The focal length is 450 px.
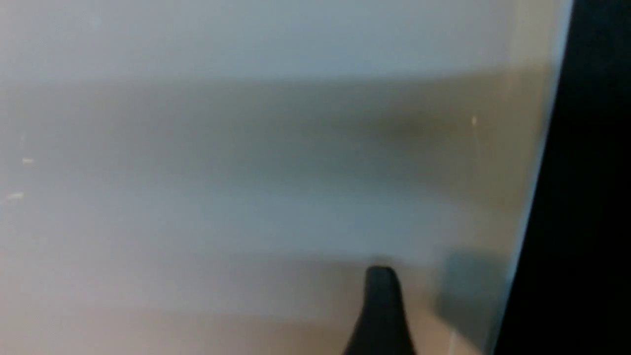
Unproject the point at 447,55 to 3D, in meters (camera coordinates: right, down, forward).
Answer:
(0.031, -0.033, 0.115)

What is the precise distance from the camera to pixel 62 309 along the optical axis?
0.153 metres

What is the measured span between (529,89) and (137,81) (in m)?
0.107

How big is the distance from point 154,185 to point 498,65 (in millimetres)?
102

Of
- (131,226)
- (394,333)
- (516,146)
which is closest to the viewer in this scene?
(394,333)

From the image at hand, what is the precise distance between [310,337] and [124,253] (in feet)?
0.213

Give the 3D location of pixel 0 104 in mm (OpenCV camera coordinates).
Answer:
(-99, -25, 137)

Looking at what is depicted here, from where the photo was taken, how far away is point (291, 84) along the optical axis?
0.401 feet

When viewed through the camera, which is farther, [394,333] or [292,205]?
[292,205]

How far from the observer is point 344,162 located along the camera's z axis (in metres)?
0.125

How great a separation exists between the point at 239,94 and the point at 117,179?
0.156 ft

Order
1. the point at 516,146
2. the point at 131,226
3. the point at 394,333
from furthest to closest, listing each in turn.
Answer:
the point at 131,226, the point at 516,146, the point at 394,333

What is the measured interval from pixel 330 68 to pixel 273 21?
1.9 centimetres

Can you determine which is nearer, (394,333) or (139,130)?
(394,333)

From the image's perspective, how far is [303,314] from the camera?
5.48 inches

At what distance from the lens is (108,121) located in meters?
0.134

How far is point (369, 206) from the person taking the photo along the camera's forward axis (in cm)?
12.6

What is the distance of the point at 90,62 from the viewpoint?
0.429ft

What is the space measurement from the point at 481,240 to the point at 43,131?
0.134 metres

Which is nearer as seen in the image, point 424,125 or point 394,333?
point 394,333

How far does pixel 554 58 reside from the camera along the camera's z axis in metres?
0.110

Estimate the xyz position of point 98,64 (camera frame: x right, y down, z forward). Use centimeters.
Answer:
(-6.6, -3.5, 13.1)

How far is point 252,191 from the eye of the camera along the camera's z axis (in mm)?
131
